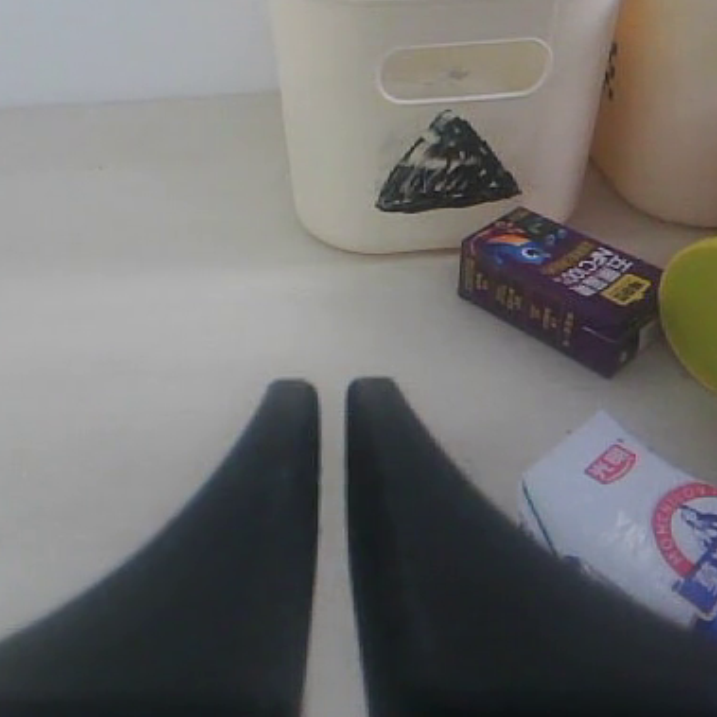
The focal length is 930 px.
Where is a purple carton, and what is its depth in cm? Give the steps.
Position in the image: (576, 292)
Opposite edges: (465, 238), (655, 333)
Size in pixels = sqrt((655 - 465)^2 + (333 - 238)^2) = 212 px
True size ≈ 9.4 cm
Distance from the camera = focal length * true size / size in pixels = 930 * 9.4 / 212 = 41.2 cm
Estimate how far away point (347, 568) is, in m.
0.318
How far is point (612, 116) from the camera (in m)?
0.505
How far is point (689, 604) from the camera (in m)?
0.249
